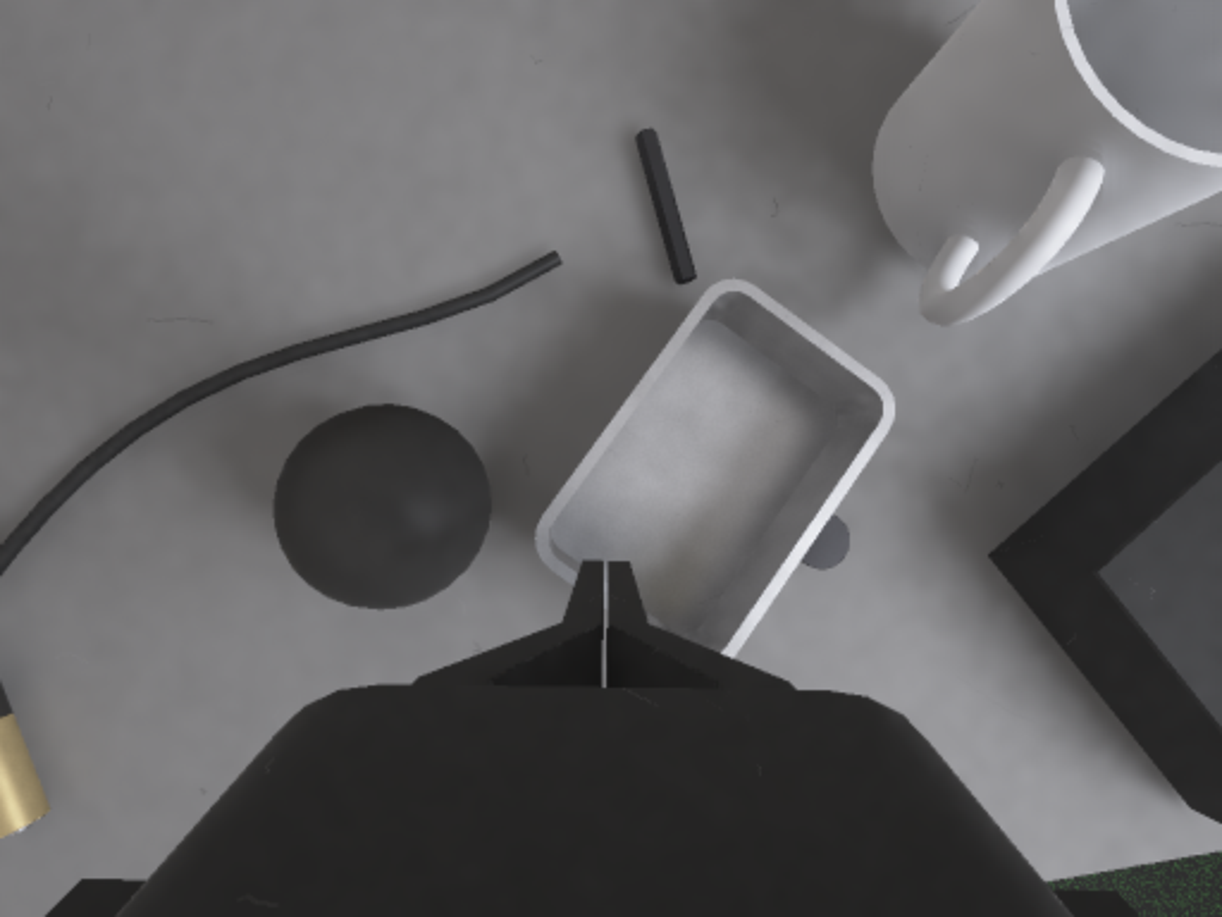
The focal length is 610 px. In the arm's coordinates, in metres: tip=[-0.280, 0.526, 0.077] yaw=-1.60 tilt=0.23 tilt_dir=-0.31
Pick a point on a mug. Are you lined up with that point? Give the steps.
Mug: pixel (1041, 127)
Spot straight below the gripper: (591, 566)
Error right in the picture ≈ 0.107 m
Error up in the picture ≈ 0.114 m
Picture right, in the arm's axes = (cos(yaw), sin(yaw)) = (cos(-1.60), sin(-1.60)) = (-0.029, -1.000)
Picture up, in the arm's axes = (-sin(yaw), cos(yaw)) = (1.000, -0.029)
Move = error right × picture right + error up × picture up = 0.107 × (-0.029, -1.000) + 0.114 × (1.000, -0.029) = (0.111, -0.110) m
Goal = tip + move = (-0.280, 0.526) + (0.111, -0.110) = (-0.169, 0.416) m
Distance to move = √(0.111² + (-0.110)²) = 0.156 m
Lined up (within 0.02 m)? 0.156 ≥ 0.02, so no
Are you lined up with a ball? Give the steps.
Ball: pixel (383, 507)
Spot straight below the gripper: (591, 566)
Error right in the picture ≈ -0.052 m
Error up in the picture ≈ 0.020 m
Picture right, in the arm's axes = (cos(yaw), sin(yaw)) = (cos(-1.60), sin(-1.60)) = (-0.029, -1.000)
Picture up, in the arm's axes = (-sin(yaw), cos(yaw)) = (1.000, -0.029)
Move = error right × picture right + error up × picture up = -0.052 × (-0.029, -1.000) + 0.020 × (1.000, -0.029) = (0.022, 0.051) m
Goal = tip + move = (-0.280, 0.526) + (0.022, 0.051) = (-0.258, 0.577) m
Distance to move = √(0.022² + 0.051²) = 0.056 m
Lined up (within 0.02 m)? 0.056 ≥ 0.02, so no
